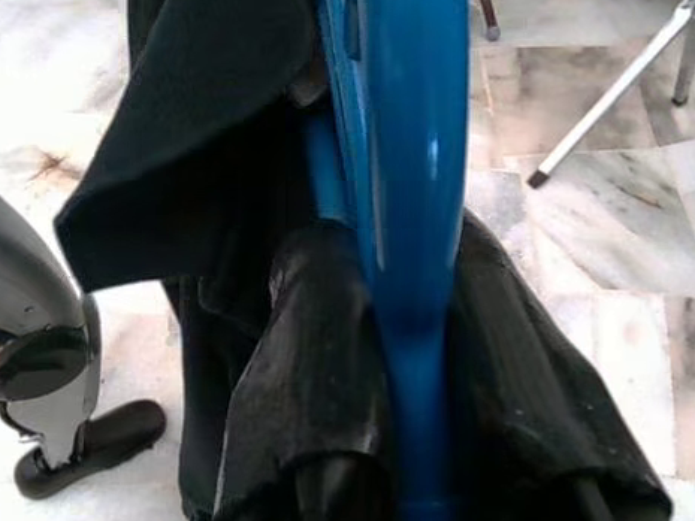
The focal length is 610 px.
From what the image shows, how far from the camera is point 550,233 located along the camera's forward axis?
1.030 metres

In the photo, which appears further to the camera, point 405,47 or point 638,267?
point 638,267

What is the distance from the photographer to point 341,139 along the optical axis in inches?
3.77

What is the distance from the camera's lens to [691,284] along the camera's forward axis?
100.9 cm

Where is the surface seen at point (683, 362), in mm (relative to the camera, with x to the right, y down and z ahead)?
(513, 156, 926)

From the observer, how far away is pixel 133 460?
754mm

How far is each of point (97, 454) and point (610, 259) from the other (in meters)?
0.836

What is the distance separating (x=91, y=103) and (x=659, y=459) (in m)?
1.085

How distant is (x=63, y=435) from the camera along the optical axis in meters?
0.593

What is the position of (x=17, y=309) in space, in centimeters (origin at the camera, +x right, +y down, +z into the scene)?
(-21.6, 3.2, 38.8)

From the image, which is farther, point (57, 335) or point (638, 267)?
point (638, 267)

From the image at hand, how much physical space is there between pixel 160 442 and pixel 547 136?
869 mm

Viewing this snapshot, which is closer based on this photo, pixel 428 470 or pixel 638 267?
pixel 428 470

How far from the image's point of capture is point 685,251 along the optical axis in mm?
1046

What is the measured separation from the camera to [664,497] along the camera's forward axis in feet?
0.229

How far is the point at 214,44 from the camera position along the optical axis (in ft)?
0.348

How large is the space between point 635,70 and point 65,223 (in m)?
1.058
